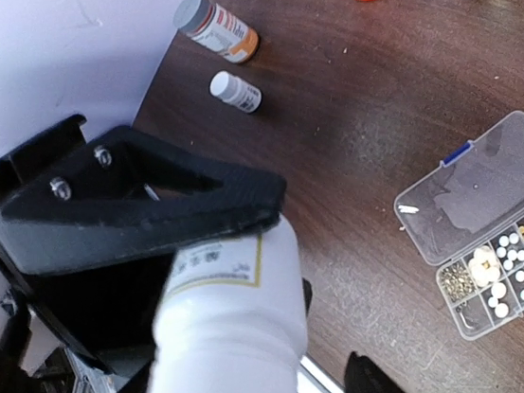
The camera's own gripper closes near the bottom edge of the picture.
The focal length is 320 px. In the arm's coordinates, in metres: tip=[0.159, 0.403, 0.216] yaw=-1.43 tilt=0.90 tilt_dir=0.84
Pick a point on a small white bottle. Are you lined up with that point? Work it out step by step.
Small white bottle: at (226, 87)
Going straight down, the gripper lands at: (408, 306)
Gap right in the image ~ -0.149 m
Gap up in the image ~ 0.233 m
Image right, in the arm's axes = (cos(yaw), sin(yaw)) = (cos(-1.43), sin(-1.43)) = (0.140, -0.990)
Image up, in the arm's axes = (-sin(yaw), cos(yaw)) = (0.990, 0.140)
Move = gap right * image right + gap up * image up = -0.149 * (0.140, -0.990) + 0.233 * (0.990, 0.140) = (0.210, 0.180) m
Goal = tip + move = (0.159, 0.403) + (0.210, 0.180) = (0.369, 0.583) m
Length of the move = sqrt(0.210**2 + 0.180**2) = 0.277 m
Lined up (within 0.02 m)? 0.277 >= 0.02, so no
